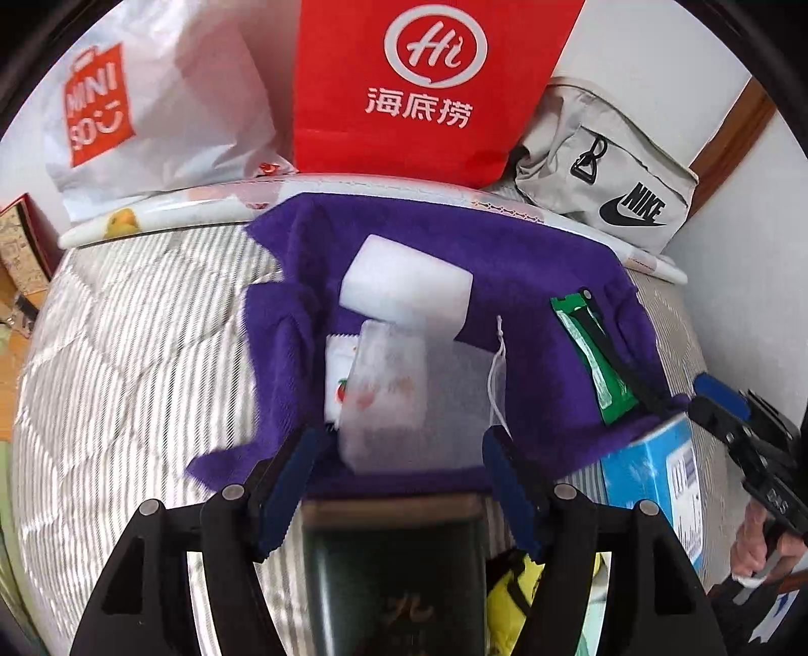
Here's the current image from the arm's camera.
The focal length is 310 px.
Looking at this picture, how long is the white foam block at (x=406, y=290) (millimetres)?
80 millimetres
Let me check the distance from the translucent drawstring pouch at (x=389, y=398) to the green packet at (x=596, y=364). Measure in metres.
0.190 metres
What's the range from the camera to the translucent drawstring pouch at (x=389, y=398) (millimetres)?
183 millimetres
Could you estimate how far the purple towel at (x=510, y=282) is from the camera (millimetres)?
260 millimetres
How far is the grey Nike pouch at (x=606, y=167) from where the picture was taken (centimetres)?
25.3 centimetres
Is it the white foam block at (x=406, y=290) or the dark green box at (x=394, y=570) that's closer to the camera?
The dark green box
